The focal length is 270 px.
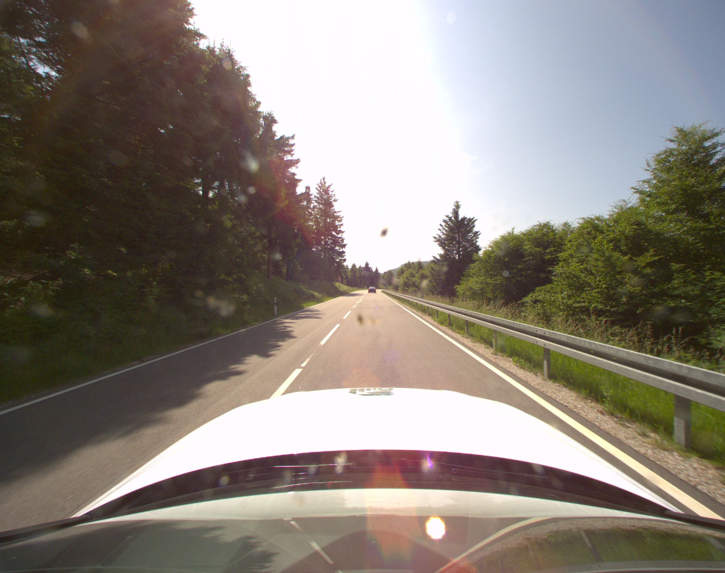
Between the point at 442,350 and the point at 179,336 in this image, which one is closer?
the point at 442,350

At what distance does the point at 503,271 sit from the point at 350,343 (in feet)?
50.9

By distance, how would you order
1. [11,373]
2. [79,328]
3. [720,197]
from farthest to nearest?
[720,197] → [79,328] → [11,373]

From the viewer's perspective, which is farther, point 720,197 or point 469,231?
point 469,231

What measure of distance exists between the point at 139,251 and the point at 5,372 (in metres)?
5.02

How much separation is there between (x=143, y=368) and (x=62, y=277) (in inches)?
261

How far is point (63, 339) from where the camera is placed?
21.2ft

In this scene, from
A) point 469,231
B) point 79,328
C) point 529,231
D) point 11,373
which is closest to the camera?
point 11,373

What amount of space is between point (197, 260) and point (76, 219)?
4781 mm

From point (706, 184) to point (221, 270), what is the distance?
19594 millimetres

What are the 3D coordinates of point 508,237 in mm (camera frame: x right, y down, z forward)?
(10331, -3425, 19893)

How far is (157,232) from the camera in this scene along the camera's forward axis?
973 cm

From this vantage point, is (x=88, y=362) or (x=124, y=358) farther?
(x=124, y=358)

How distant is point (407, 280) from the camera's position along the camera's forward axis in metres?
58.7

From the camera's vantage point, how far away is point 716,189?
1038 centimetres

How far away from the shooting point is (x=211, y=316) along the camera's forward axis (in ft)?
40.0

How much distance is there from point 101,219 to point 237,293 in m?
9.07

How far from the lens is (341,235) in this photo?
67357 mm

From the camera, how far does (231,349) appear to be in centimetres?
687

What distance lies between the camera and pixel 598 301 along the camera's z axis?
10.7 metres

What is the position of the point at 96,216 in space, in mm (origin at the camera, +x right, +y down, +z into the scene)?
(-7873, -1970, 7866)

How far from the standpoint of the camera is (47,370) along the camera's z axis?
508 cm

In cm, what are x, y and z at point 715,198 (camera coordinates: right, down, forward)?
(1279, -315, 999)
